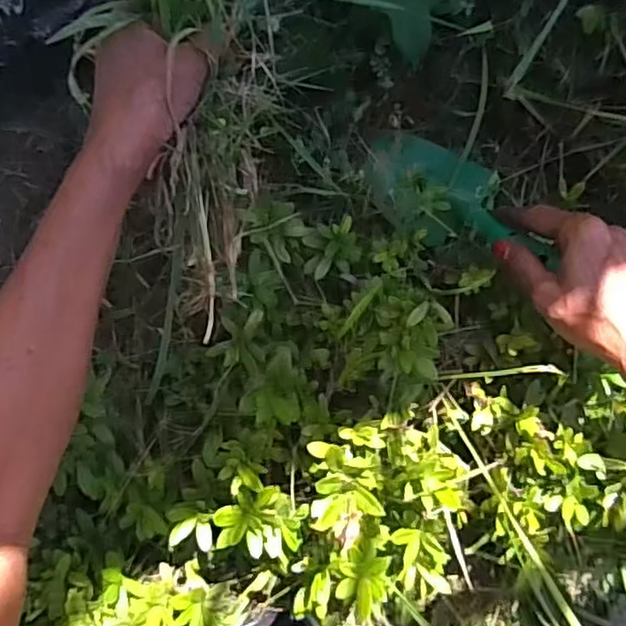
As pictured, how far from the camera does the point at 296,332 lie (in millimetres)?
431

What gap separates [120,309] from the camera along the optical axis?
0.525 meters

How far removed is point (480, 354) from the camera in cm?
42.9

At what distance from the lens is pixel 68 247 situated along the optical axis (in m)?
0.294

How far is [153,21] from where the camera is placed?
31.5 centimetres

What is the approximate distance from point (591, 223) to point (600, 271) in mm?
32

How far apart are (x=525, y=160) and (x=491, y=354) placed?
20.1 cm

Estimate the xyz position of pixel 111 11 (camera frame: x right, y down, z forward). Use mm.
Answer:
(-108, -164, 318)

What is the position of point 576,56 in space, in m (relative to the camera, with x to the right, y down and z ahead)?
(0.215, -0.213, 0.497)

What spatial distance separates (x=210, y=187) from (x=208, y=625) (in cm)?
26.8

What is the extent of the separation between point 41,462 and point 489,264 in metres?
0.295

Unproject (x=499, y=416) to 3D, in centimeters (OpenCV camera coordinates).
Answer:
(11.9, 6.3, 40.9)

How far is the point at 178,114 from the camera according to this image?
0.321 metres

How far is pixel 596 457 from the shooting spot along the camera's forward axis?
1.216ft

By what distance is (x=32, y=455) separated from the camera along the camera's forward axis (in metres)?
0.281

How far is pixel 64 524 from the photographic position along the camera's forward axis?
1.378 ft
